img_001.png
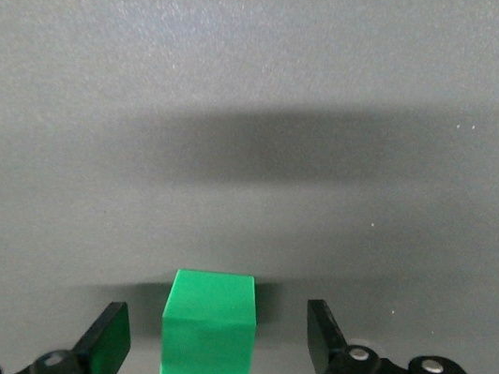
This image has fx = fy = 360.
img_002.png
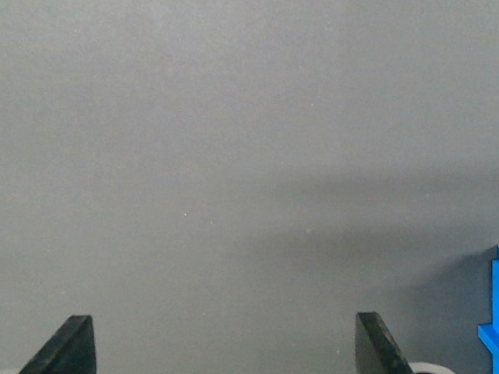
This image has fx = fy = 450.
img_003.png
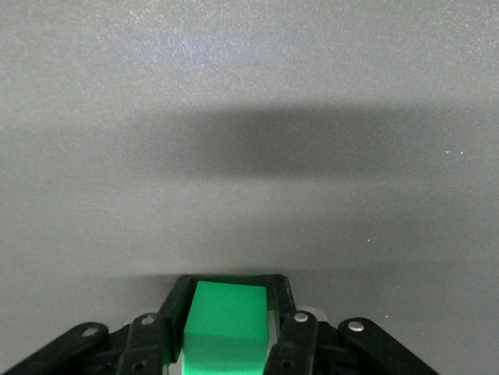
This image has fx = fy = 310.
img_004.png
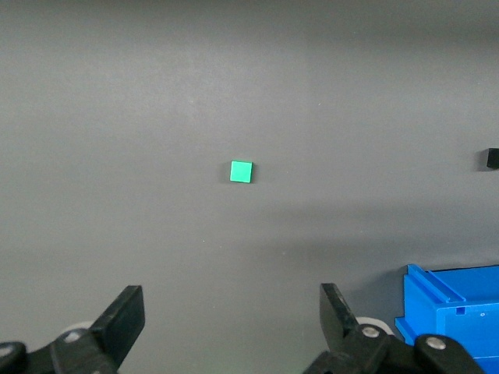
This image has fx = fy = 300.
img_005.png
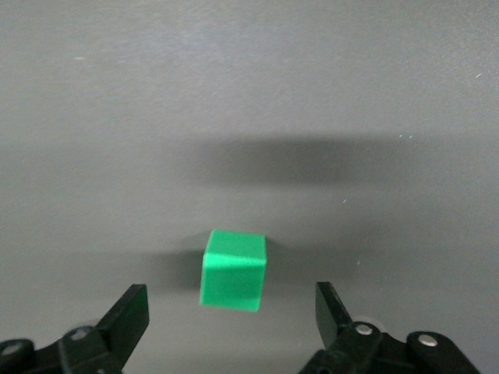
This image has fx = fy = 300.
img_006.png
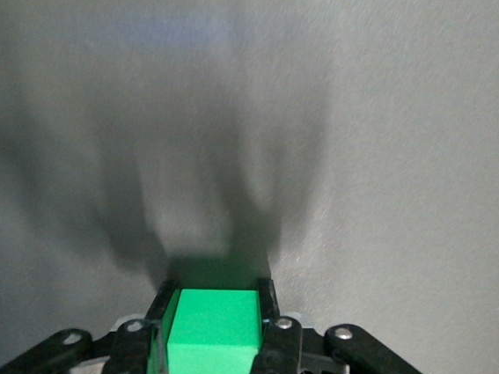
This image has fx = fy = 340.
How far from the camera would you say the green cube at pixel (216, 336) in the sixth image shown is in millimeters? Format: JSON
{"answer_mm": 128}
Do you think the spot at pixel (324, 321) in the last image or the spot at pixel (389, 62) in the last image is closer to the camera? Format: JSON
{"answer": "spot at pixel (389, 62) in the last image"}
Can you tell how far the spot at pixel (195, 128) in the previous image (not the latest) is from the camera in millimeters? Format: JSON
{"answer_mm": 181}
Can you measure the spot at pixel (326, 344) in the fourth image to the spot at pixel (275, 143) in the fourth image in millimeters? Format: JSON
{"answer_mm": 426}
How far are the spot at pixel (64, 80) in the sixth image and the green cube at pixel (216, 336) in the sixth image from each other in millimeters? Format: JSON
{"answer_mm": 111}
